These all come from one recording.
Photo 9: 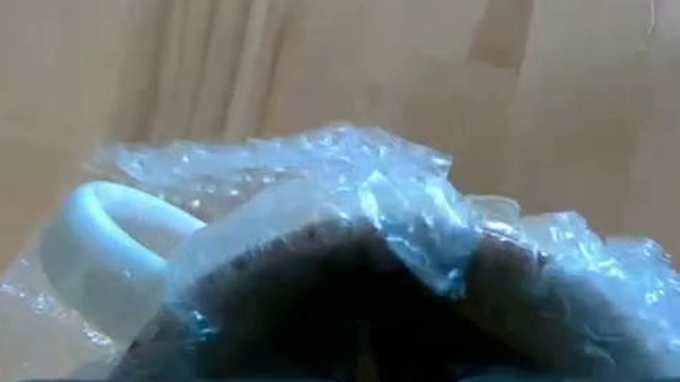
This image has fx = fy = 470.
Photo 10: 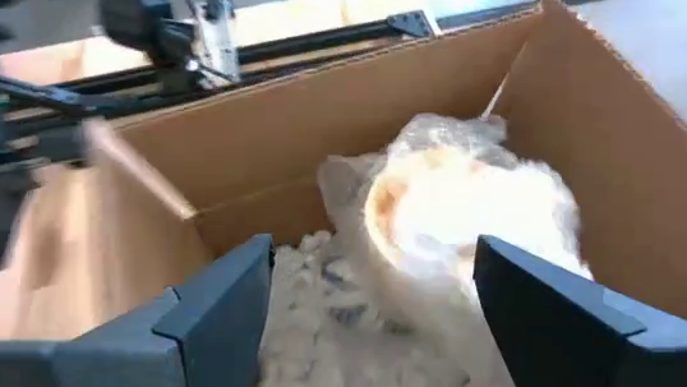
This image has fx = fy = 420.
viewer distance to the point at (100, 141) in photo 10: 21.8 centimeters
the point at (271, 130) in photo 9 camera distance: 12.4 centimeters
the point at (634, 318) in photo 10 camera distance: 6.4 centimeters
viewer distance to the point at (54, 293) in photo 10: 44.3 centimeters
